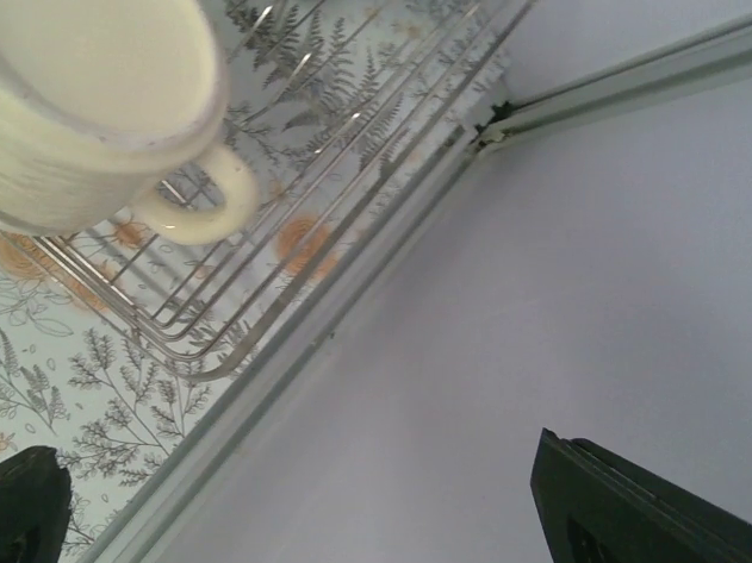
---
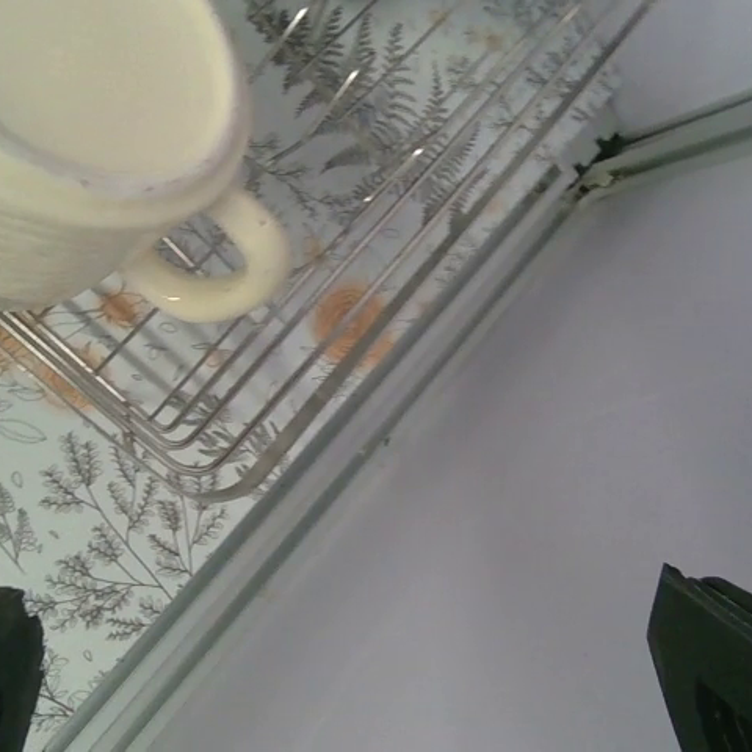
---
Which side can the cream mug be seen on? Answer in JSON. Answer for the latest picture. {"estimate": "left"}
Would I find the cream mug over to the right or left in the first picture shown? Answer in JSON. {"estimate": "left"}
